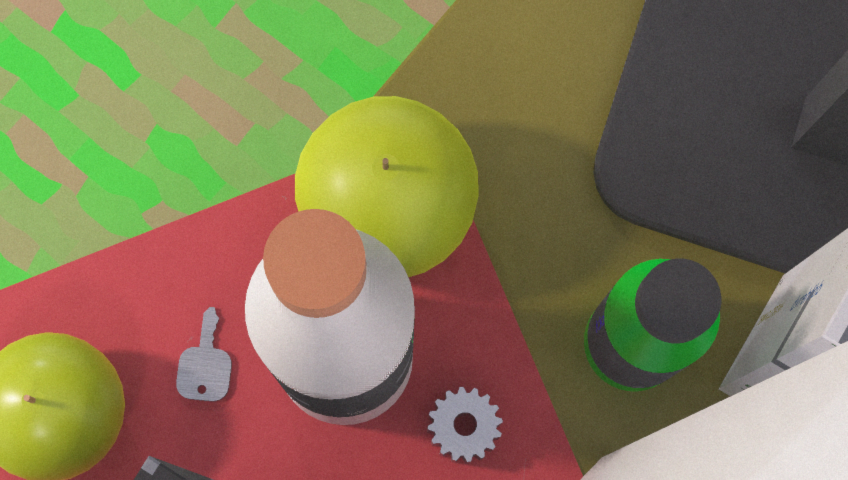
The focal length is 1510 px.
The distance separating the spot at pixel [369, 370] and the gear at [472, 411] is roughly 13.4 cm.
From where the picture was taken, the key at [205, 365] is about 66.6 cm away.
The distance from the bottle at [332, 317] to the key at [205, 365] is 21.5 cm.
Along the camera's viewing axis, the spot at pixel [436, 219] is 62.0 cm out.
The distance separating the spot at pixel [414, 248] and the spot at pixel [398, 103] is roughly 6.2 cm.
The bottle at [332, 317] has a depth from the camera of 46.5 cm.
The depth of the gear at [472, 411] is 64.9 cm.
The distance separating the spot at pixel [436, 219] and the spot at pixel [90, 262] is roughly 16.6 cm.
